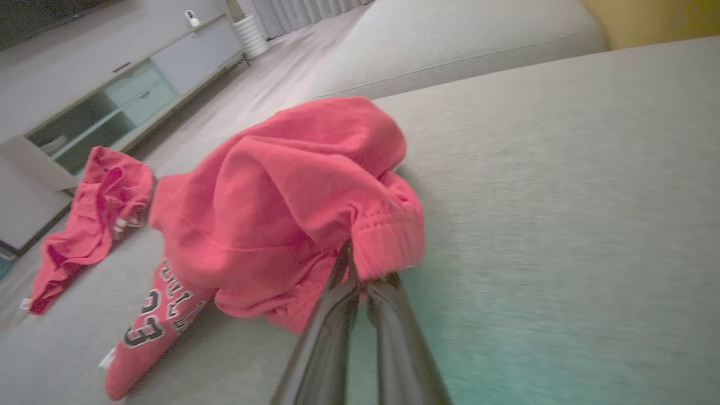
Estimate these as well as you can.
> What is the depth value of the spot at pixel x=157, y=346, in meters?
0.172
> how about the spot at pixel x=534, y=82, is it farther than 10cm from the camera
yes
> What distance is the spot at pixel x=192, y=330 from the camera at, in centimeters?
20.7
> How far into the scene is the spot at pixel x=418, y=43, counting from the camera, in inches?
20.2
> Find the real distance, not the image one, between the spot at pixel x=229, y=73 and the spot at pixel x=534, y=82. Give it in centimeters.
343.0
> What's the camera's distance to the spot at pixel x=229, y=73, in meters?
2.924
